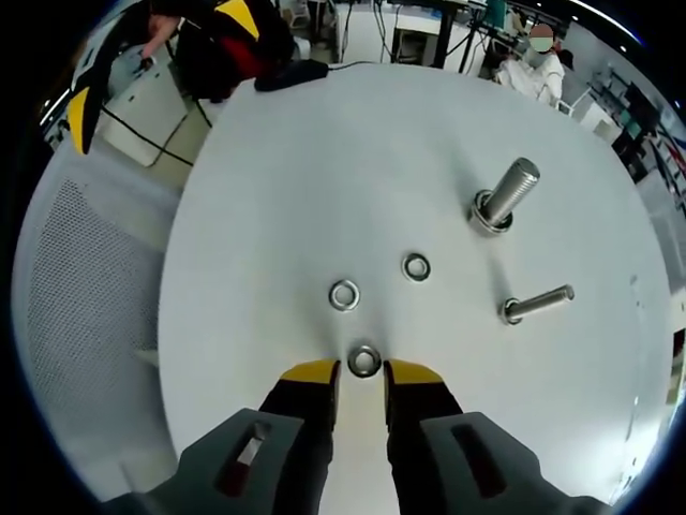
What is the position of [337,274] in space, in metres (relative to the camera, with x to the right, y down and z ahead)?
(-0.009, 0.007, 0.145)

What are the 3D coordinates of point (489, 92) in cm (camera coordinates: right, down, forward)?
(24.1, -29.7, 26.0)

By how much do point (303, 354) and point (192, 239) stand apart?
0.430ft

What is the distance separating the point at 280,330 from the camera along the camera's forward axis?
0.131 metres

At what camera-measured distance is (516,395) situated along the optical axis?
0.111m

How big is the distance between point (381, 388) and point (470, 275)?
9.6 centimetres

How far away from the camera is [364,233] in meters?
0.155

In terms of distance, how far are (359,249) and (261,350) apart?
3.60 inches

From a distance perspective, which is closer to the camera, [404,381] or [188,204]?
[404,381]

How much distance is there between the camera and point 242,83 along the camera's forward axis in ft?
0.887

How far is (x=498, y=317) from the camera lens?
0.132 meters

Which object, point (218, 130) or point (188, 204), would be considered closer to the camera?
point (188, 204)

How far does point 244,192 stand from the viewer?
0.171m

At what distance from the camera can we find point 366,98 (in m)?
0.223

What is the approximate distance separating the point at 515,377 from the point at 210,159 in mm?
338

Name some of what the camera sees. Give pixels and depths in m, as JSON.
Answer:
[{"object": "tabletop", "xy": [267, 193], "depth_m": 0.169}]

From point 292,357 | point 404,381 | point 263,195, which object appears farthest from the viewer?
point 263,195

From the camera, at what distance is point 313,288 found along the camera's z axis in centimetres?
14.1
